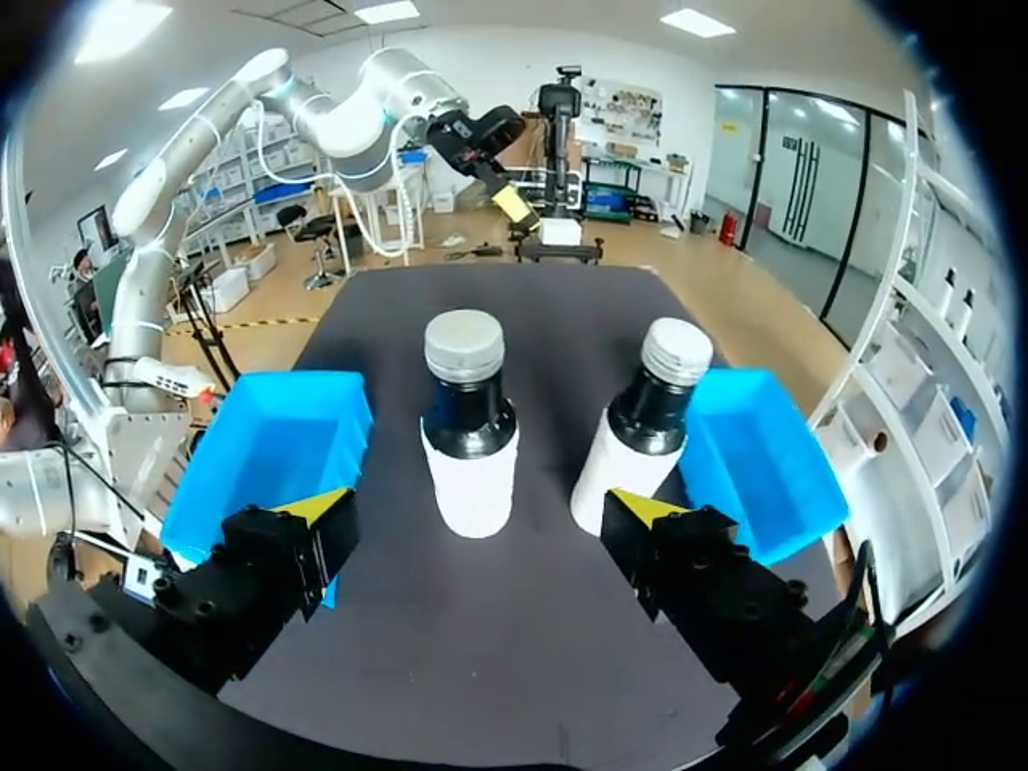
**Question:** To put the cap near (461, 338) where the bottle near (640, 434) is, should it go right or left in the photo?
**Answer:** right

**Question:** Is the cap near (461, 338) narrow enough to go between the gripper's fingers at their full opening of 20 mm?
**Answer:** no

